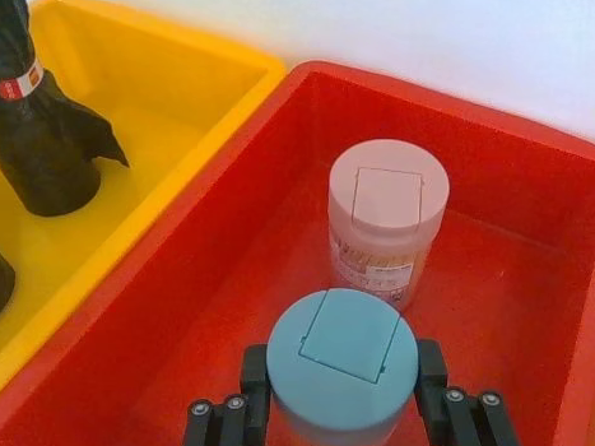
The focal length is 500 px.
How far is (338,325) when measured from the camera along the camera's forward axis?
0.154 meters

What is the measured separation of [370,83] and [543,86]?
0.086 m

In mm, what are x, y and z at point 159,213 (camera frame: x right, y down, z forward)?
(-59, -4, 218)

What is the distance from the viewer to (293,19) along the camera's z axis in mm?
286

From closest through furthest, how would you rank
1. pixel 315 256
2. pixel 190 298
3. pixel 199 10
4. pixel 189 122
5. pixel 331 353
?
pixel 331 353 → pixel 190 298 → pixel 315 256 → pixel 199 10 → pixel 189 122

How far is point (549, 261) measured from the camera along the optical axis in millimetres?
267

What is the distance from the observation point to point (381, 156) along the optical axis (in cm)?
21.6

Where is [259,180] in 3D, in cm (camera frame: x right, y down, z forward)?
(-2.0, -2.2, 26.7)

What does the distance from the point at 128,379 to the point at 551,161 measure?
0.734 ft

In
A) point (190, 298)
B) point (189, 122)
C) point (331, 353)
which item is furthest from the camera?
point (189, 122)

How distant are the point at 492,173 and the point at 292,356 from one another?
16.9 cm

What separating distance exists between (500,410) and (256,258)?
174mm

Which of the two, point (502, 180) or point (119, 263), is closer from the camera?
point (119, 263)

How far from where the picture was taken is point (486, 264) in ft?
0.898

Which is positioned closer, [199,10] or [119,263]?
[119,263]

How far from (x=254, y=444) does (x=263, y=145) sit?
15.9 cm

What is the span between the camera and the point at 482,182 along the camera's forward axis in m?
0.271

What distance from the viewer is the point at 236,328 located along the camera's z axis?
25.8 centimetres

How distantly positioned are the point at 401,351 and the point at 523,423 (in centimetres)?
8.2

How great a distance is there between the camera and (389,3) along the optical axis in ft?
0.825

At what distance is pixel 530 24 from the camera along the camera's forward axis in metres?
0.224

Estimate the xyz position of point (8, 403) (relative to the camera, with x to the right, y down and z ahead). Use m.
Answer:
(-0.096, 0.060, 0.167)
